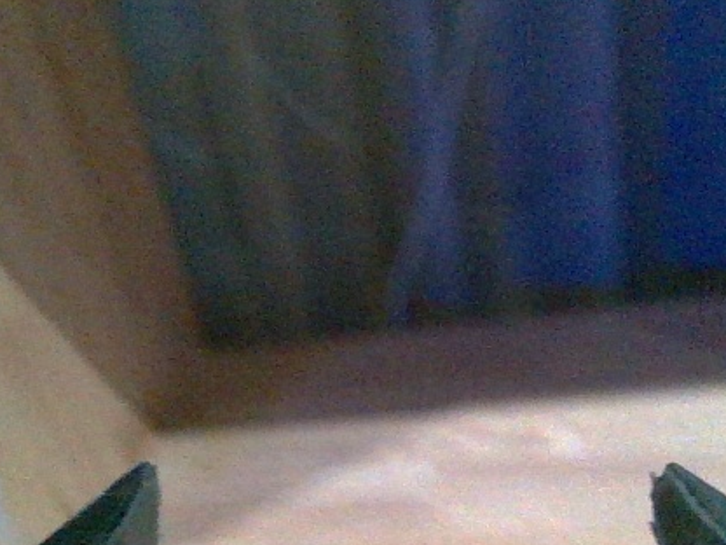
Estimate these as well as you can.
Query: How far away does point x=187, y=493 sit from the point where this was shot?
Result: It's 42.6 cm away.
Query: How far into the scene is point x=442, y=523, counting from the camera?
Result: Depth: 36.9 cm.
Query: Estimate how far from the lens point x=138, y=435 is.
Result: Roughly 49.6 cm.
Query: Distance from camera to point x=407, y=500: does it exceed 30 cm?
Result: yes
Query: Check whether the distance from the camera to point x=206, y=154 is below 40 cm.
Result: no
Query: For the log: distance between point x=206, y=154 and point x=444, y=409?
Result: Best guess: 29.5 cm.
